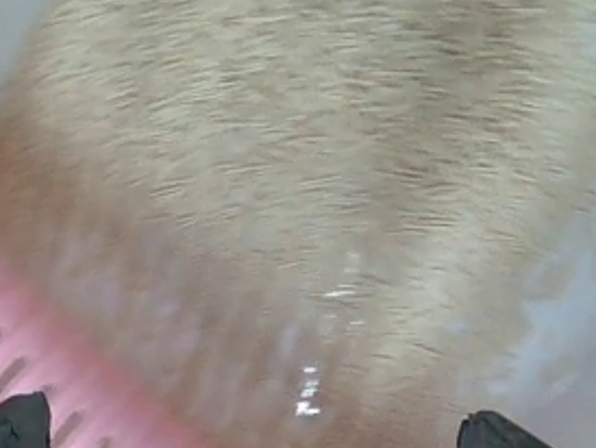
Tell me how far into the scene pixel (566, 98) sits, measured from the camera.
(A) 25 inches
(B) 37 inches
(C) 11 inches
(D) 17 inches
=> (C) 11 inches
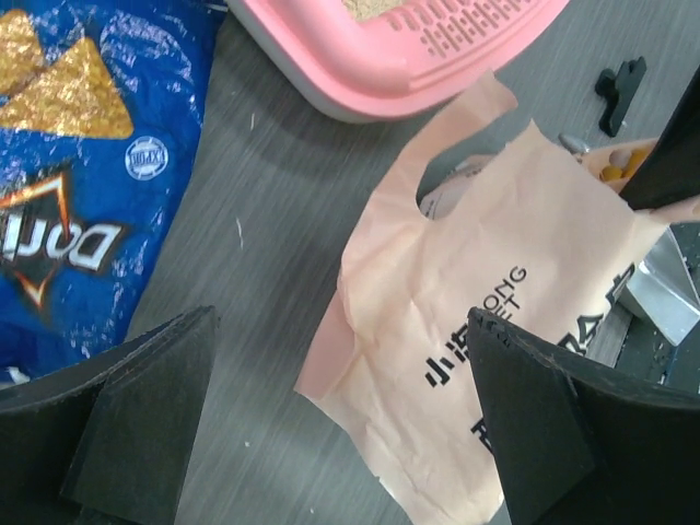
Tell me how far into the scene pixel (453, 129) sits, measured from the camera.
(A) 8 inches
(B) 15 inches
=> (A) 8 inches
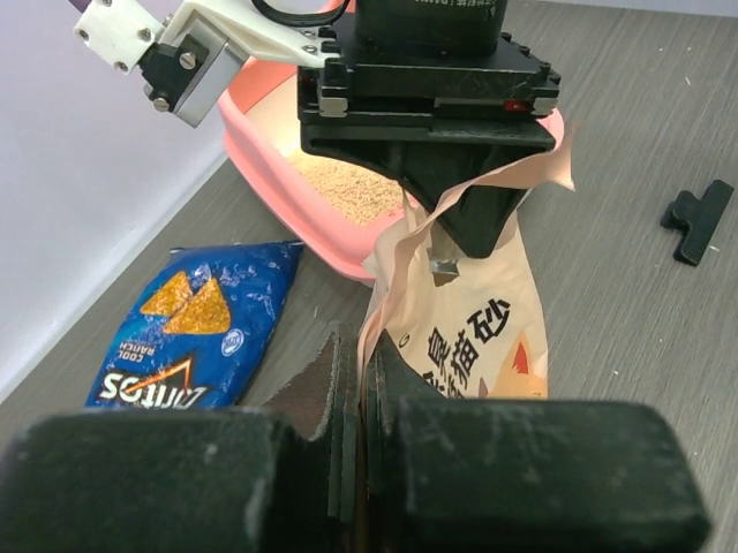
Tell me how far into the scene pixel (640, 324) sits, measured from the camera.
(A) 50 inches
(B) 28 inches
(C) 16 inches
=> (C) 16 inches
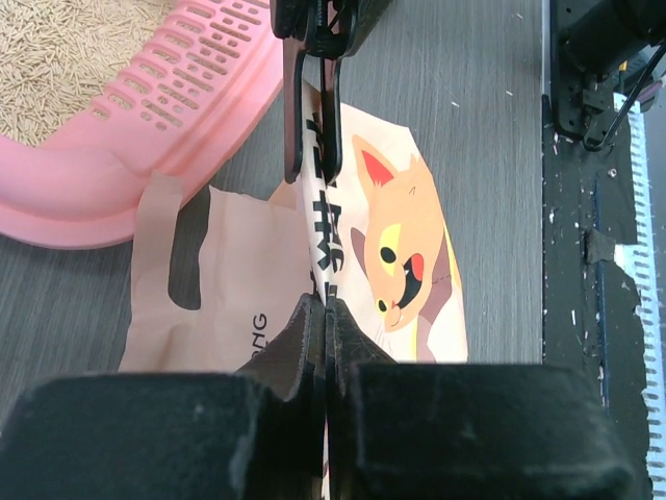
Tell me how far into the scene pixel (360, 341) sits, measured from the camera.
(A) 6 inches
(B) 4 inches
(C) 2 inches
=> (B) 4 inches
